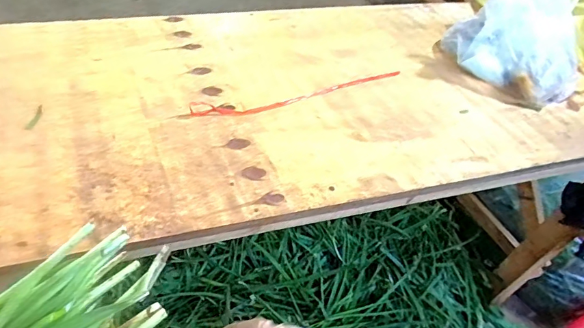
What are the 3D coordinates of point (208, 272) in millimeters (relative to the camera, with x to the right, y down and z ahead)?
(-187, 239, 899)

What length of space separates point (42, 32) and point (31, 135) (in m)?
0.245

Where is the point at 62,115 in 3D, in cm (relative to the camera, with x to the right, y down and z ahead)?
(-27.4, -5.9, 46.6)

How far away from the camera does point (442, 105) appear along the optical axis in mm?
621

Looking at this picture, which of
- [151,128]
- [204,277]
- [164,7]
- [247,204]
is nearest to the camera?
[247,204]

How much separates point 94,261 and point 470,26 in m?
0.679

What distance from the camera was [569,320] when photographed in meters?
1.102

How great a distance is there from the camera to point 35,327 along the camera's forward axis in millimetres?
241

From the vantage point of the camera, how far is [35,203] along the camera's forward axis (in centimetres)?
36.9

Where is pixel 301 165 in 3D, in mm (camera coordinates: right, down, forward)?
(8, 1, 479)

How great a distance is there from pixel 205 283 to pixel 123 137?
51.8cm

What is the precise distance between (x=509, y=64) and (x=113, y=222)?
60.2 centimetres

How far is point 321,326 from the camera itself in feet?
2.998

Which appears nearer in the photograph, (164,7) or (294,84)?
(294,84)

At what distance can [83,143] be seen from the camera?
0.437 meters

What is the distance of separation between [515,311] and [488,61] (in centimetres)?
74.6

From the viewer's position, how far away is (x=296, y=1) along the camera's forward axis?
82.44 inches

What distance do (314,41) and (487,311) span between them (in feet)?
2.617

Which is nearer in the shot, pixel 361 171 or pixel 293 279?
pixel 361 171

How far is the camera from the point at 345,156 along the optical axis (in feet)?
1.660

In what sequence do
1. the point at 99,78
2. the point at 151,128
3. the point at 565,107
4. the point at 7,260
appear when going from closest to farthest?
the point at 7,260 < the point at 151,128 < the point at 99,78 < the point at 565,107

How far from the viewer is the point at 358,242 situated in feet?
3.235
